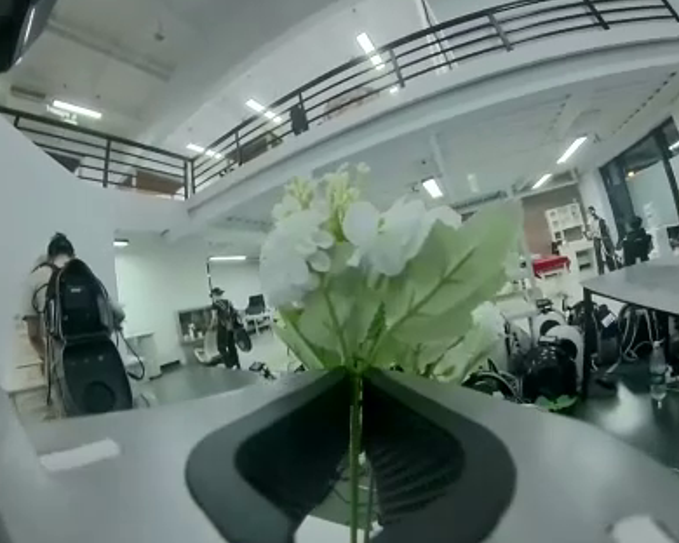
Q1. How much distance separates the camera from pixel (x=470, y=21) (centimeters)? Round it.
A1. Maybe 199cm.

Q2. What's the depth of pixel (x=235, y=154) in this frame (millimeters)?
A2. 3838mm.

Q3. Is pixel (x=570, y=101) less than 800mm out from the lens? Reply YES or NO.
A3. NO

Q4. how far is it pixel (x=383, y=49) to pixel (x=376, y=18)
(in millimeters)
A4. Straight line: 2229mm.

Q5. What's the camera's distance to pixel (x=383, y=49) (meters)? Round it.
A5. Looks like 2.43m.

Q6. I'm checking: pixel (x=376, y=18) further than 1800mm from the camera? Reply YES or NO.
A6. YES

